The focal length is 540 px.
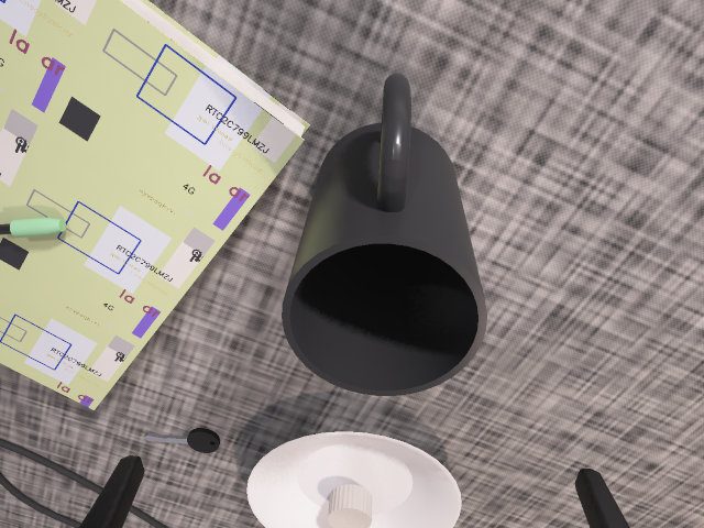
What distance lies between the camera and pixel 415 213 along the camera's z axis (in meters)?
0.19

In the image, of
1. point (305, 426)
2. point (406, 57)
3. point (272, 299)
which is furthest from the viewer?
point (305, 426)

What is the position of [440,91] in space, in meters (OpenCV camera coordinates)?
(0.042, -0.082, 0.258)

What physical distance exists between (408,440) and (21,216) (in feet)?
0.94

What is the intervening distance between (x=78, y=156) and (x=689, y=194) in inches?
12.06

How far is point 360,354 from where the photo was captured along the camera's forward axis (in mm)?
229

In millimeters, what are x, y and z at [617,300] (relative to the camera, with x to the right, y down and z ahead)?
(155, 21, 317)

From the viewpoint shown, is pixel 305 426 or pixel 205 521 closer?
pixel 305 426

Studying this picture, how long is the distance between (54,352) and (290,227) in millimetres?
173

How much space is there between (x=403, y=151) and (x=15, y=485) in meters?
0.47

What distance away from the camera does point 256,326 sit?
1.132 feet

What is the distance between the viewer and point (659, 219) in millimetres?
287

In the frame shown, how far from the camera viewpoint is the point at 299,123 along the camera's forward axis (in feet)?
0.88

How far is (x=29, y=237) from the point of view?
0.29 m

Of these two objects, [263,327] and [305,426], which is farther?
[305,426]

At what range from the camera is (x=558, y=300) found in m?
0.32

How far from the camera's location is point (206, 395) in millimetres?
383
